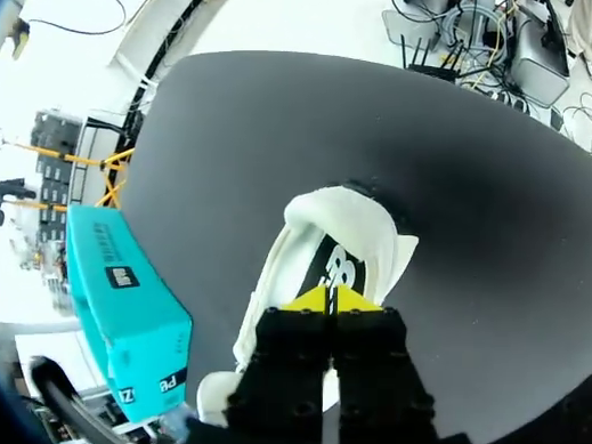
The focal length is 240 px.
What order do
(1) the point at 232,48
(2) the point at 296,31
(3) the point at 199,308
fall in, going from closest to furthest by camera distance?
(3) the point at 199,308 → (2) the point at 296,31 → (1) the point at 232,48

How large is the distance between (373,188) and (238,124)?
0.196 meters

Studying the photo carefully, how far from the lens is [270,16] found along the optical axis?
4.224 feet

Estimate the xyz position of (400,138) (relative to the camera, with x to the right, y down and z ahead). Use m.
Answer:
(0.096, -0.076, 0.196)

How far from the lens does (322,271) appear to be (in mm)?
160

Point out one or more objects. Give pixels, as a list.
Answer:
- white shoe [340, 229]

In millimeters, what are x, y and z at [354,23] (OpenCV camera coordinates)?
(284, -1092, 964)

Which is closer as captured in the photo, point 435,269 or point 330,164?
point 435,269

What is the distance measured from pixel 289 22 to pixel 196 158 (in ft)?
4.923

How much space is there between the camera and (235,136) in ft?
0.969

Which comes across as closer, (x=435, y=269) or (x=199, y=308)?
(x=435, y=269)

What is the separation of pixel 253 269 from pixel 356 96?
0.728 ft

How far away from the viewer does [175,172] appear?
1.198 ft

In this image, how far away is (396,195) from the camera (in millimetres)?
199

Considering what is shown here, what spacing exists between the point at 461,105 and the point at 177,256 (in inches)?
16.79

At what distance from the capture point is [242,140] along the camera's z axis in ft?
0.948

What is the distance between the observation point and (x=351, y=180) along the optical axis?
0.720 feet

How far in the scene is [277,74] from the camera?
0.269 m
